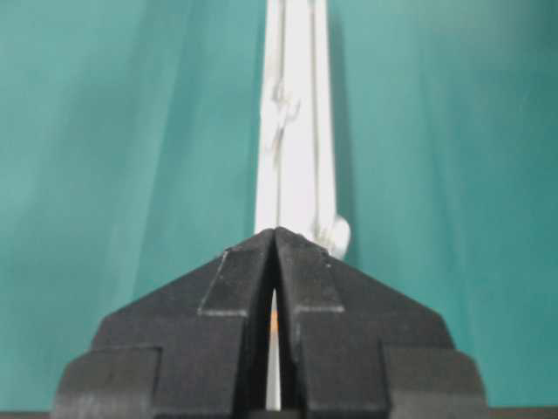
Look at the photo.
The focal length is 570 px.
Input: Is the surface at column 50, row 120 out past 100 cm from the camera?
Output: No.
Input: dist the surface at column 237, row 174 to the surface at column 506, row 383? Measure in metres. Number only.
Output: 0.251
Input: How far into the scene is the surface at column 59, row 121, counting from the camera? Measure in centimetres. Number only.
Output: 47.7
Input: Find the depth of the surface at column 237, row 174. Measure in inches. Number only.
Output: 18.1
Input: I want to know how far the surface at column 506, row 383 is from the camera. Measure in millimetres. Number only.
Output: 384
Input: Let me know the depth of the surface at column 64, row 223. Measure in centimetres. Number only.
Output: 42.3
